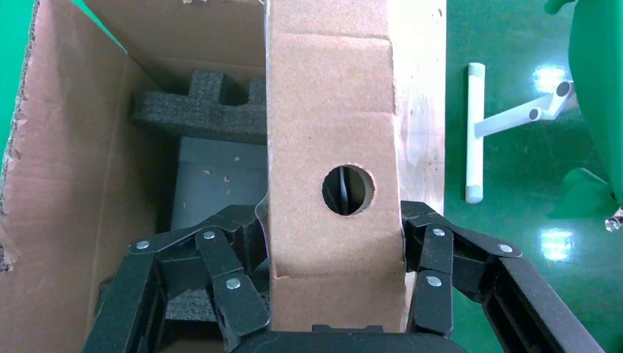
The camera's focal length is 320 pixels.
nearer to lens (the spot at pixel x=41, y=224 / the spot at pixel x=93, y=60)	The spot at pixel x=41, y=224
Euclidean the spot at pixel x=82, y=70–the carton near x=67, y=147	3.3in
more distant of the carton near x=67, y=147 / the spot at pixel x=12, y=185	The carton near x=67, y=147
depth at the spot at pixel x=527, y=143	47.9in
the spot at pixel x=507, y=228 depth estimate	47.5in
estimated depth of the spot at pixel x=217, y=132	17.7in
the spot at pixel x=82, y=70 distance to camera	13.2in
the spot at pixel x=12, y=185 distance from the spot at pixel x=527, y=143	56.6in
